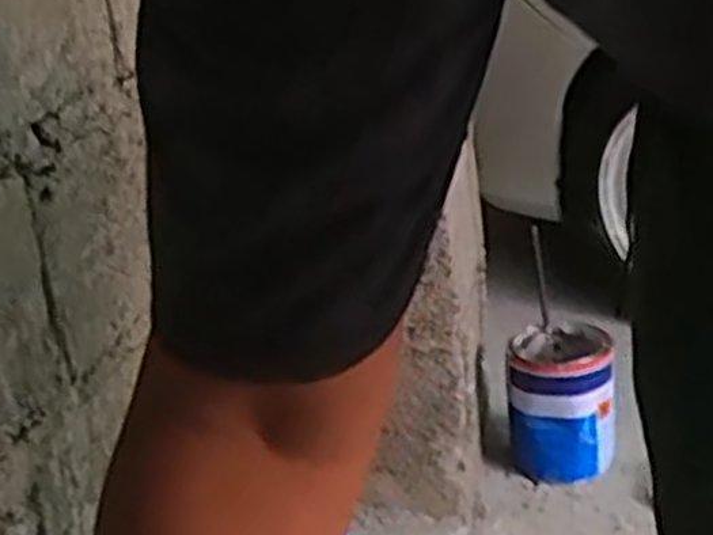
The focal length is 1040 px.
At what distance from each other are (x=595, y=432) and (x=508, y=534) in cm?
21.9

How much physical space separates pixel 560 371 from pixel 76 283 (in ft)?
2.92

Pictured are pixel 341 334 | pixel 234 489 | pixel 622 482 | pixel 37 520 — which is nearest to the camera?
pixel 341 334

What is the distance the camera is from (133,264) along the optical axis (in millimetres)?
992

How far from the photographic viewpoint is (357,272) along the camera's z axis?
330 millimetres

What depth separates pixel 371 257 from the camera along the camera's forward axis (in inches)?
12.94

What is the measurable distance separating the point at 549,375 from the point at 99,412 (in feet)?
2.64

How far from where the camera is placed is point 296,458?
38.9cm

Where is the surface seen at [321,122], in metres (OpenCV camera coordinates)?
(-0.010, -0.040, 0.287)

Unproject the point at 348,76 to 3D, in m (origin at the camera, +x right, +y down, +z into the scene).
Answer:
(-0.002, -0.052, 0.280)

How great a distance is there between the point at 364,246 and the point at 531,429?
1381 millimetres

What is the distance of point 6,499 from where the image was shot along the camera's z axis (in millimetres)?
811

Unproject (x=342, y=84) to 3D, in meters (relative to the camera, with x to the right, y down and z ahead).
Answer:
(-0.004, -0.050, 0.281)

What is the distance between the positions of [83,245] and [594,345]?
0.96 meters

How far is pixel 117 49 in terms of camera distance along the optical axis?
37.58 inches

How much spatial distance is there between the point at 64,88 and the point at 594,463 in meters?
1.06

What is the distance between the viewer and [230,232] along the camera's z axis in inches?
12.52

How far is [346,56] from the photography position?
27.4 centimetres

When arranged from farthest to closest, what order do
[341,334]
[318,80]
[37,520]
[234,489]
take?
[37,520]
[234,489]
[341,334]
[318,80]

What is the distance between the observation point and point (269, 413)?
0.38 meters

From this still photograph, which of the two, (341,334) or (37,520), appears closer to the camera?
(341,334)

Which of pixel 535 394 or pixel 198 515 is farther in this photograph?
pixel 535 394

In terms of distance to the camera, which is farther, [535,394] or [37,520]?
[535,394]
